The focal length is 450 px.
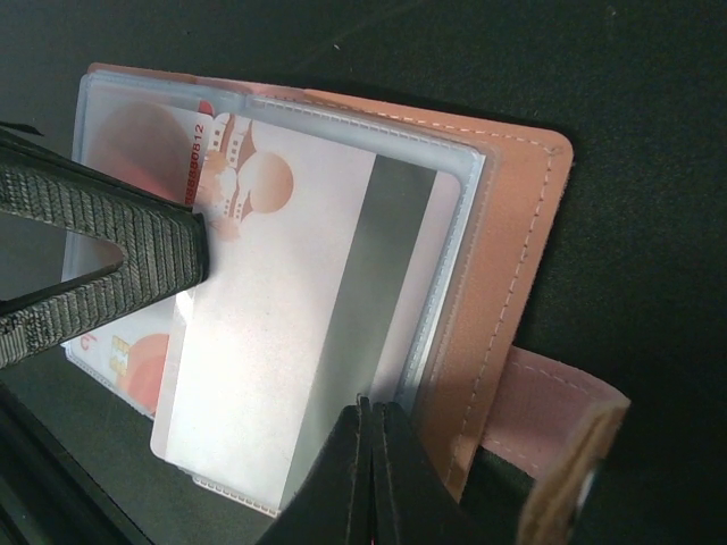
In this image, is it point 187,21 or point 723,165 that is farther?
point 187,21

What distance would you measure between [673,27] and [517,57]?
2.5cm

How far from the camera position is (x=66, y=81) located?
176 mm

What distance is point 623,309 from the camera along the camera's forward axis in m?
0.08

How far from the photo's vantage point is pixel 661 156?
0.07 meters

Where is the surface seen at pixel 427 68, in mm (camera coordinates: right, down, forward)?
(15, -45, 97)

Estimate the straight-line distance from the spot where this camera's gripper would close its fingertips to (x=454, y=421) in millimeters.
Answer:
18

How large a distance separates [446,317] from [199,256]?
0.191 feet

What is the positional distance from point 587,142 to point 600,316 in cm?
3.2

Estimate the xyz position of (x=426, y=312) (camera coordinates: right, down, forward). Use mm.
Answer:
(13, 8, 89)

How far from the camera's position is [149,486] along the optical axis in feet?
0.49

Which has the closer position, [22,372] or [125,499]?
[125,499]

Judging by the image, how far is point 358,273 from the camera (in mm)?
93

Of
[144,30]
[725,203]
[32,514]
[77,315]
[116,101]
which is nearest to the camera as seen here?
[725,203]

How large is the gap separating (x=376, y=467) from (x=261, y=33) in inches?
4.48

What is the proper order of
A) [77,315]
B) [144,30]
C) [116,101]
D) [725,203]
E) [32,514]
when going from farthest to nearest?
[32,514]
[144,30]
[116,101]
[77,315]
[725,203]

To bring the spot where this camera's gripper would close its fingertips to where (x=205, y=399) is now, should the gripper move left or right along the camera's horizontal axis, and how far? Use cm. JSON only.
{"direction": "left", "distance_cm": 4.1}

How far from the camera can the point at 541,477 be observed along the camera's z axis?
83 millimetres

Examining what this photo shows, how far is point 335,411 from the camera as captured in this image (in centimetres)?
9.7

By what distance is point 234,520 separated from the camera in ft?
0.42

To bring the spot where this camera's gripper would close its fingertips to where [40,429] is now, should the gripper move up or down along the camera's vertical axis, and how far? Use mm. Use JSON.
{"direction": "down", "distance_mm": 34}

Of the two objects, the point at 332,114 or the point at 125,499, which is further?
the point at 125,499

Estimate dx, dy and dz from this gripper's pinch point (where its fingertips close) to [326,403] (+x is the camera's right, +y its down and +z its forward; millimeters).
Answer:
(-10, -5, 2)

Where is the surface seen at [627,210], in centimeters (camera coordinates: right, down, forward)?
(4.7, -1.1, 7.7)

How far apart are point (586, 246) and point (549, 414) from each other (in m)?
0.03

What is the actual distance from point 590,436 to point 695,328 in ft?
0.08

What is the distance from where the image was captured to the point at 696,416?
72 millimetres
